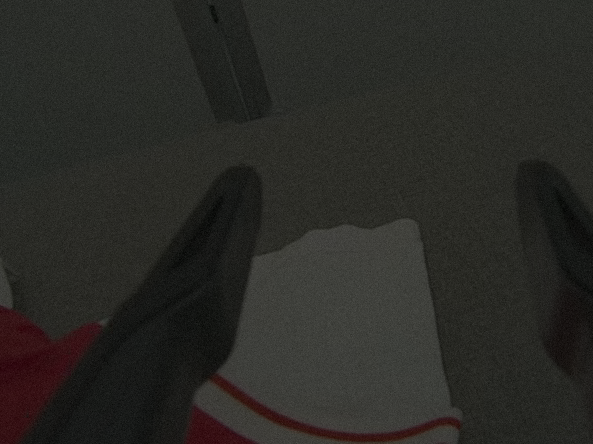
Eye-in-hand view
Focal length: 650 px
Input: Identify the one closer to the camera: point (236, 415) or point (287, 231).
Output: point (236, 415)
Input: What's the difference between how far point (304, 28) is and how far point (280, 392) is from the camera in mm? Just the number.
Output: 506
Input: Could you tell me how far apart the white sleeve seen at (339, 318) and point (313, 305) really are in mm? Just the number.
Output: 14
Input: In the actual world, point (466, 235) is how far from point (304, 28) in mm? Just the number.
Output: 508
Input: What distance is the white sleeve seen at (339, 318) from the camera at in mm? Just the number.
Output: 273
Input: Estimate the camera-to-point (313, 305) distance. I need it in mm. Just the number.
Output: 281
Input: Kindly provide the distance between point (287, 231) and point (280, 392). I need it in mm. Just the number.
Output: 115
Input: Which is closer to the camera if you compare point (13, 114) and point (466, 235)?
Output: point (466, 235)
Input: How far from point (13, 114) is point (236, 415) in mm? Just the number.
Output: 657
